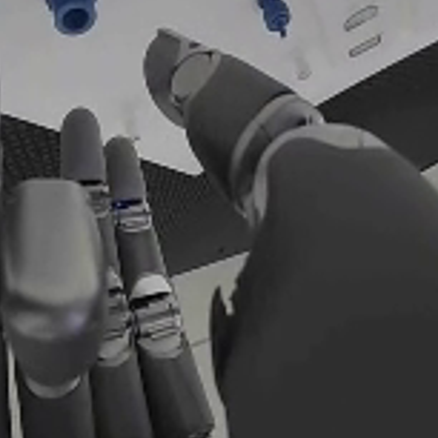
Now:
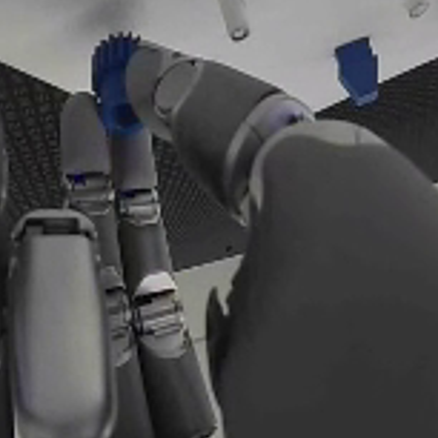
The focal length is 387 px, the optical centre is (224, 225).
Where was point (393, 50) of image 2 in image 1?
[305, 94]
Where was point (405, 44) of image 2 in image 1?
[313, 88]
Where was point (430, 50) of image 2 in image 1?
[337, 87]
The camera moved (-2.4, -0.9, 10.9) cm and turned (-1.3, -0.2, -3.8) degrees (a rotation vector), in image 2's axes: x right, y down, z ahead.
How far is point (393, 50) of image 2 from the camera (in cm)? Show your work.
Same point in image 1: (305, 94)
Lens distortion: too large to triangulate
Estimated depth ≈ 21.0 cm
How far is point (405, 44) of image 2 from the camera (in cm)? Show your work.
Same point in image 1: (313, 88)
Lens distortion: too large to triangulate
Estimated depth ≈ 20.7 cm
